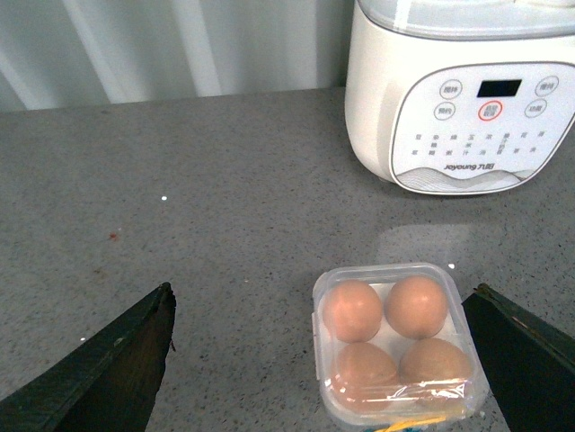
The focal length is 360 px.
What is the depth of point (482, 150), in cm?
32.0
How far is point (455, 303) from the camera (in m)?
0.231
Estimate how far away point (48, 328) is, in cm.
30.6
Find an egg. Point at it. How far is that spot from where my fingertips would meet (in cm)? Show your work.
Where the fingertips would meet: at (318, 297), depth ≈ 10.2 cm
Egg: at (416, 301), depth ≈ 23.9 cm
Forward = object depth - fingertip depth = 23.9 - 10.2 = 13.7 cm
Right of the fingertips ≈ 7.8 cm
Down from the fingertips ≈ 3.2 cm
Total distance = sqrt(forward^2 + right^2 + down^2) = sqrt(13.7^2 + 7.8^2 + 3.2^2) = 16.1 cm
